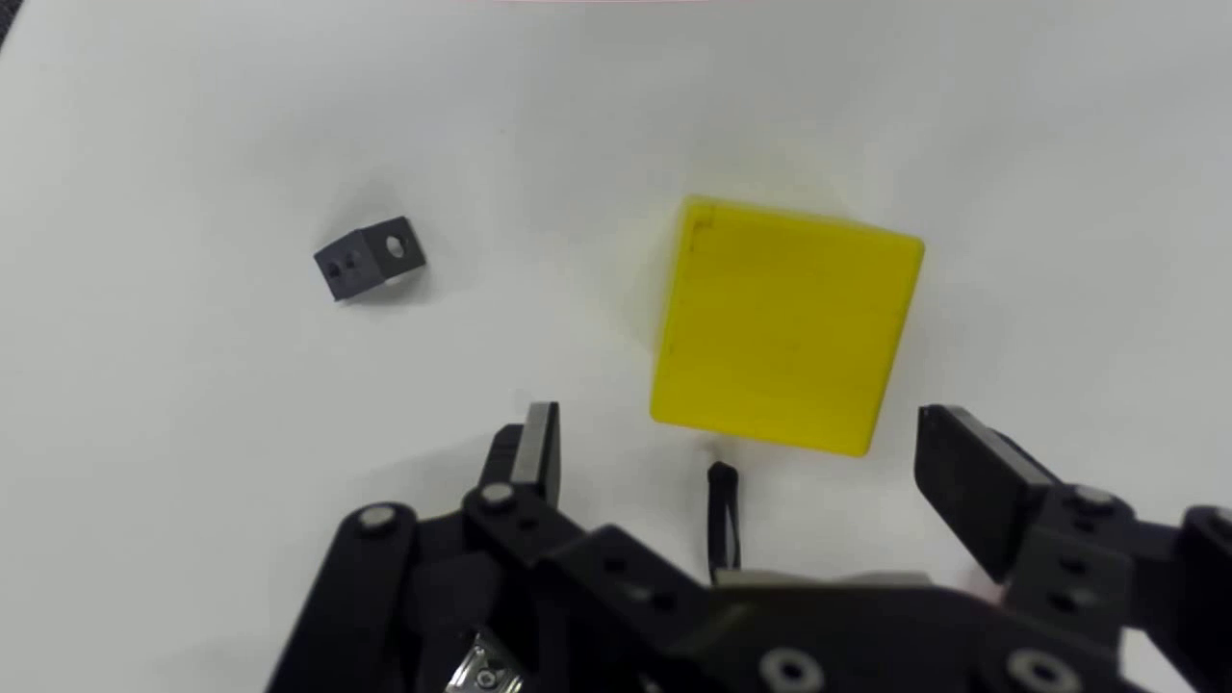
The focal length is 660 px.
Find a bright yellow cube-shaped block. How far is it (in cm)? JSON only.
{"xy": [793, 285], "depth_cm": 13.8}
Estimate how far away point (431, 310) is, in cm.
19.8
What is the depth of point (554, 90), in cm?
18.0
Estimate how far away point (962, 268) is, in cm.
18.2
